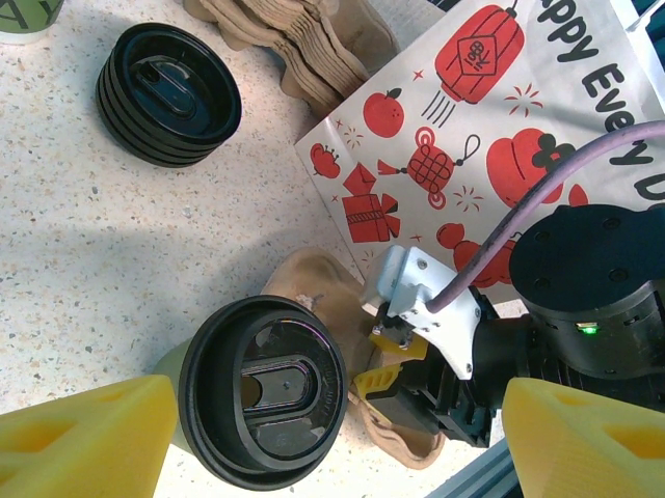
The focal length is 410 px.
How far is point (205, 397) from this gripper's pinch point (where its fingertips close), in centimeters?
9.6

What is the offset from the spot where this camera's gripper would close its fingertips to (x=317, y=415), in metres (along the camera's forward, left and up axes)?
(0.101, 0.008, -0.046)

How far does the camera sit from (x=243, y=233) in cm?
33.7

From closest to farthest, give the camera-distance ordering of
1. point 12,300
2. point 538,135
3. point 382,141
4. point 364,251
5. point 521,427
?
point 521,427 → point 12,300 → point 538,135 → point 382,141 → point 364,251

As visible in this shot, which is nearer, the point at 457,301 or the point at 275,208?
the point at 457,301

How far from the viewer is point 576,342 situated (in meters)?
0.172

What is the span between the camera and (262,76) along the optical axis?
1.323 ft

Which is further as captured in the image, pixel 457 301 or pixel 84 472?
pixel 457 301

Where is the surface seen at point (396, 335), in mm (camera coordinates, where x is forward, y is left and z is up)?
(234, -37, -51)

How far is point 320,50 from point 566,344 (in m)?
0.293

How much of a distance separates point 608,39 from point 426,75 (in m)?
0.110

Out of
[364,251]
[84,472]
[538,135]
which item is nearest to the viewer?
[84,472]

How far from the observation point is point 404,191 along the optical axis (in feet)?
1.117

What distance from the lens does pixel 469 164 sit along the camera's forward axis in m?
0.297

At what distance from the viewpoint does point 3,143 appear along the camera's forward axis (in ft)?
0.804

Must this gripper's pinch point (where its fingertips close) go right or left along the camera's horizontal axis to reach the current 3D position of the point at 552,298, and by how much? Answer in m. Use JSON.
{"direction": "right", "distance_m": 0.090}

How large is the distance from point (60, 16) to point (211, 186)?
158 millimetres

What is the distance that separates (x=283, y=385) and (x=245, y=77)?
0.310 meters

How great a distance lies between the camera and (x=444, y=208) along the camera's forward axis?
32.3 centimetres

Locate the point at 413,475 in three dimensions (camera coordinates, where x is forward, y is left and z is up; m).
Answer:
(0.375, -0.075, -0.212)

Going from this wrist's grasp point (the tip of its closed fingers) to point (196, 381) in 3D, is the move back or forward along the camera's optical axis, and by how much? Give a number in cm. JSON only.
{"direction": "forward", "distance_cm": 7.4}

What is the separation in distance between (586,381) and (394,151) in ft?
0.692

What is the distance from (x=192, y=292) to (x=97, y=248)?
0.069m

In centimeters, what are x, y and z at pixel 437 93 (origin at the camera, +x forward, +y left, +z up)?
(29.2, -7.6, 11.2)

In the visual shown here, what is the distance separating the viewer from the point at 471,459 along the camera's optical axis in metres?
0.434

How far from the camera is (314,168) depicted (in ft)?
1.306

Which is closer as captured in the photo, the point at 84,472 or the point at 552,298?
the point at 84,472
